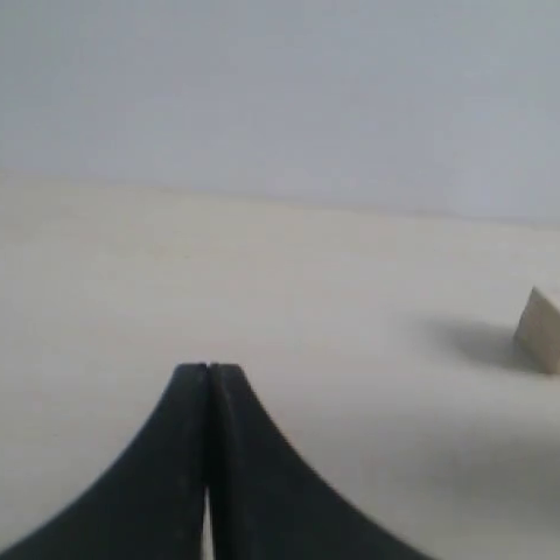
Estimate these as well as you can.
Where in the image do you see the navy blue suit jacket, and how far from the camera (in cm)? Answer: Not in frame
Is the pale cube @ (x=551, y=333) to the gripper's left or to its right? Answer: Right
